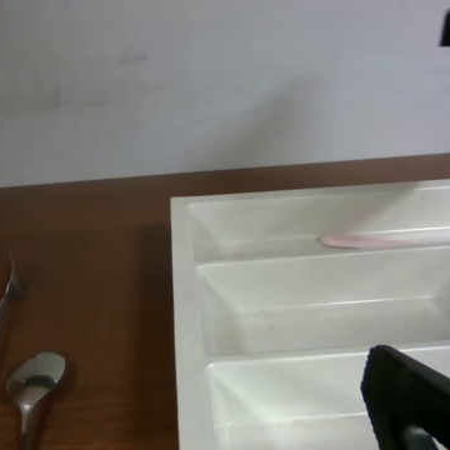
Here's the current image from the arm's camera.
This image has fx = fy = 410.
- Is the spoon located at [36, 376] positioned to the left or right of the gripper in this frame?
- Confirmed: left.
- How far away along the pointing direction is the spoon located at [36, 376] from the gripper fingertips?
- Something like 15.2 cm.
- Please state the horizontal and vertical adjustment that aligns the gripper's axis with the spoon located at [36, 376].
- Move 10.4 cm to the left and 16.3 cm down.
